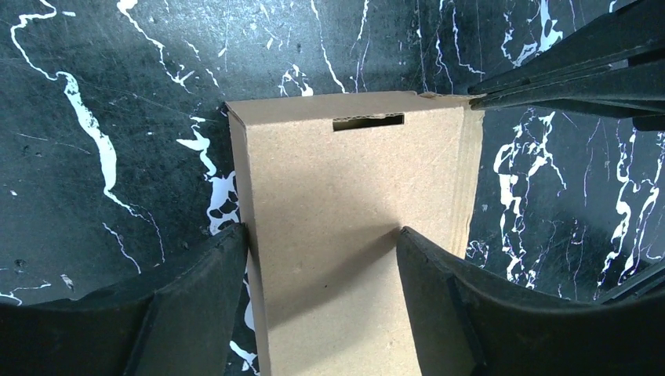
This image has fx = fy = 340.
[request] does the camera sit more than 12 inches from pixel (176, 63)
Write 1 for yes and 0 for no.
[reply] 0
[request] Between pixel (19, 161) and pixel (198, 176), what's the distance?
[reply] Somewhere around 2.6 inches.
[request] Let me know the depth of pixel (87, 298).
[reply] That's 2.7 inches.
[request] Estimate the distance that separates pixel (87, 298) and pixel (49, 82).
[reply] I'd say 4.0 inches.
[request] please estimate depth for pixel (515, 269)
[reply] Roughly 11.1 inches.
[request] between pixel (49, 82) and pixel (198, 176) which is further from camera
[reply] Pixel (198, 176), it's more distant.
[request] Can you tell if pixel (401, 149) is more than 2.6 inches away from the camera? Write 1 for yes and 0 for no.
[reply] 1
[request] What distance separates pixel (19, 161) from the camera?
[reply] I'd estimate 5.1 inches.
